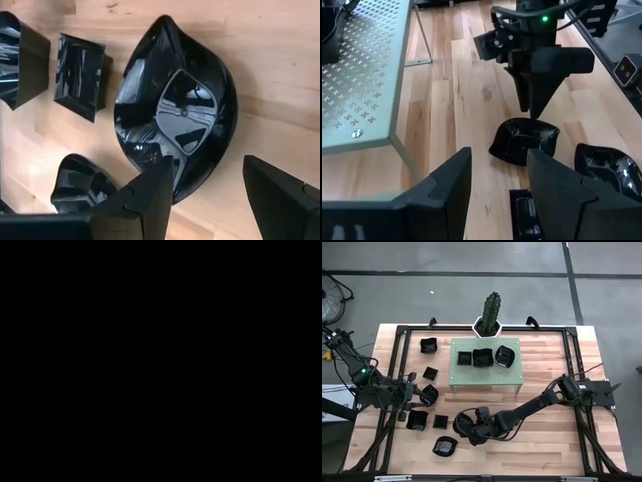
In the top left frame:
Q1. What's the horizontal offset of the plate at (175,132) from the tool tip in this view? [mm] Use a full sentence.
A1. The TCP must translate sideways to align with the plate at (175,132), by 18 millimeters left.

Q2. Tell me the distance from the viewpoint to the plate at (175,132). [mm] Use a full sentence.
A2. Along the camera's viewing axis, the plate at (175,132) is 122 millimeters out.

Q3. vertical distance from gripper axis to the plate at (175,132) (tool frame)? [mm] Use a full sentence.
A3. From the hand camera's perspective, the plate at (175,132) is offset from the gripper centerline by 9 millimeters up.

